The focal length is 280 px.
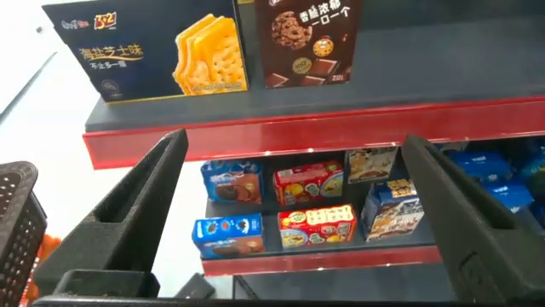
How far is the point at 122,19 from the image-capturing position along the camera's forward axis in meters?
0.221

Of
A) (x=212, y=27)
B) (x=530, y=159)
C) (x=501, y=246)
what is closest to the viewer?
(x=501, y=246)

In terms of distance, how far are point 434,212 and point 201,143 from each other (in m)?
0.215

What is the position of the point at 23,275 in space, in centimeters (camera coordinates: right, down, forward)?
(-26.7, 12.7, 29.6)

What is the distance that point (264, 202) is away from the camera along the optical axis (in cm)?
62.7

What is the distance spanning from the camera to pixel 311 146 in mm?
277

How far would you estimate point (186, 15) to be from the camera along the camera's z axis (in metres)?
0.223

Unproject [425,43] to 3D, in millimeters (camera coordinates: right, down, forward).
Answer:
(177, -130, 319)

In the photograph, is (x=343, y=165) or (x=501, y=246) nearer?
(x=501, y=246)

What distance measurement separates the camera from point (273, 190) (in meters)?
0.626

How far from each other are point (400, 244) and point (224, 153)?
438 millimetres

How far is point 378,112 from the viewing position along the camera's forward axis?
0.261 metres

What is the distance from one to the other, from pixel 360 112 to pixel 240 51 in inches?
4.87

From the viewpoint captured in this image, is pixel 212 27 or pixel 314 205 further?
pixel 314 205

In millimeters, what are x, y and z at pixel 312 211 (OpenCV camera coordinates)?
(76, 101, 521)

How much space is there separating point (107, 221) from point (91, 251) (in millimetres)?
13

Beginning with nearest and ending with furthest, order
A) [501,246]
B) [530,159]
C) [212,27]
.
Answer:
[501,246] → [212,27] → [530,159]

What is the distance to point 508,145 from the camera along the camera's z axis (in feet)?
1.871

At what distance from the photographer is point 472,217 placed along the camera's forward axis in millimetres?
82

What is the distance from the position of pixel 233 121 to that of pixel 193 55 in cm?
6.8

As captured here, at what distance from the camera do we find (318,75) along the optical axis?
0.269m

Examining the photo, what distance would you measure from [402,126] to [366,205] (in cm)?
28.1
